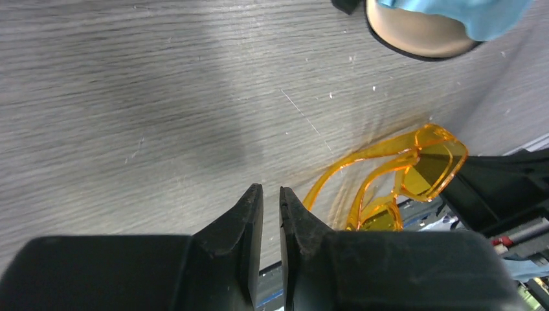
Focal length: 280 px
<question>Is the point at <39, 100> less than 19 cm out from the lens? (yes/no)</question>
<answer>yes</answer>
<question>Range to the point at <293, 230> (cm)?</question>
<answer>8.5 cm</answer>
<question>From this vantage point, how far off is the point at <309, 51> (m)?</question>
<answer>0.135 m</answer>
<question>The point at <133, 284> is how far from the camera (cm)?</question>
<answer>3.0 cm</answer>
